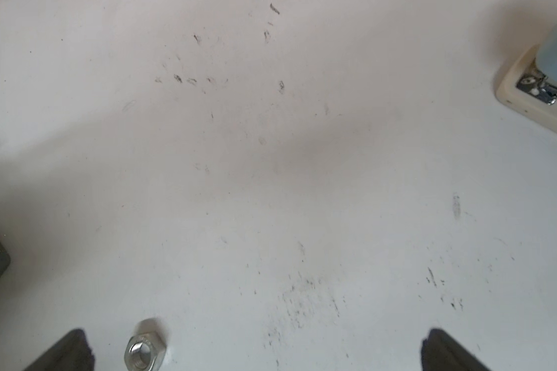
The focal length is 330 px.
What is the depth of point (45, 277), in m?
0.275
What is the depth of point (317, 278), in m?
0.220
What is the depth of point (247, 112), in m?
0.264
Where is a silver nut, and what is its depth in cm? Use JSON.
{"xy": [147, 347], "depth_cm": 23.8}
